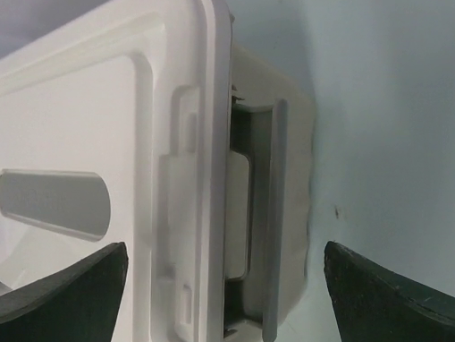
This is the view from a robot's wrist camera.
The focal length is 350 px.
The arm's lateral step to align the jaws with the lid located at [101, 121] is 2.7 inches to the left.
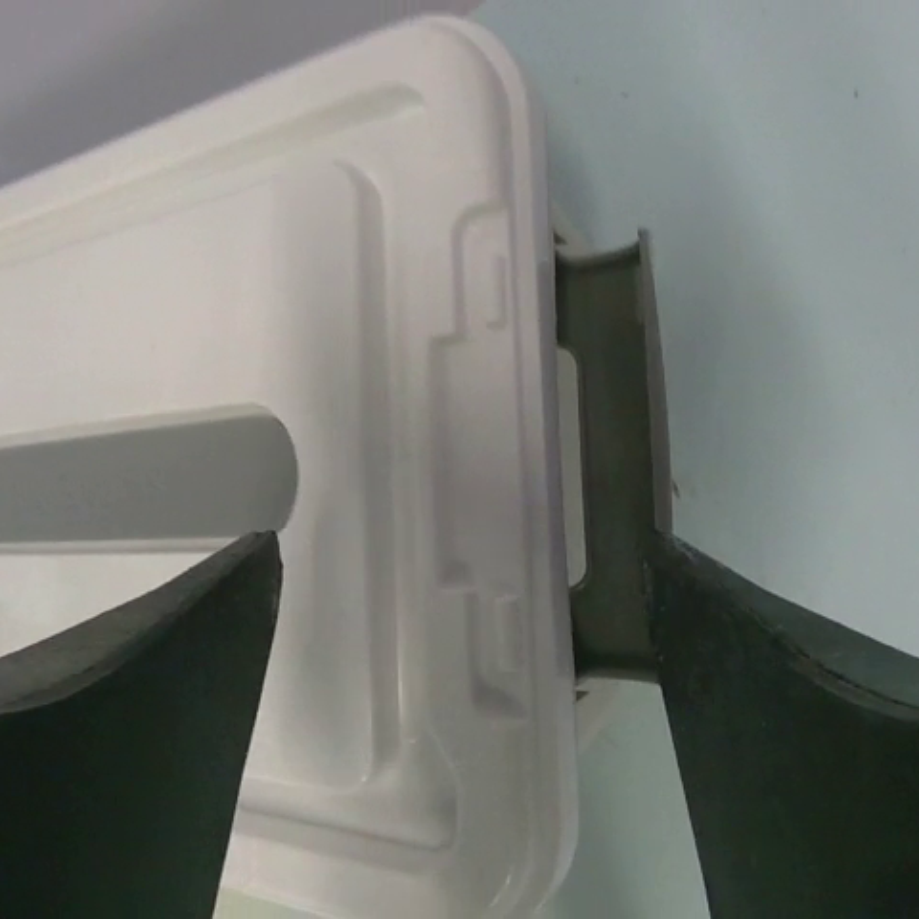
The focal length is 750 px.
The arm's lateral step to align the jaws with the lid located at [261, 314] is 2.1 inches to the left.
